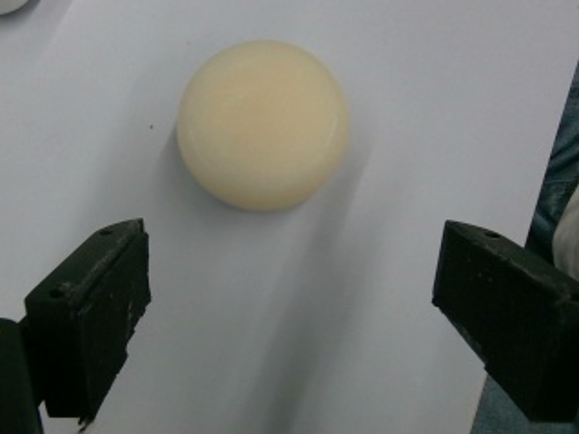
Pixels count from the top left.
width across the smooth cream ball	6.6 cm
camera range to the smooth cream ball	14.7 cm
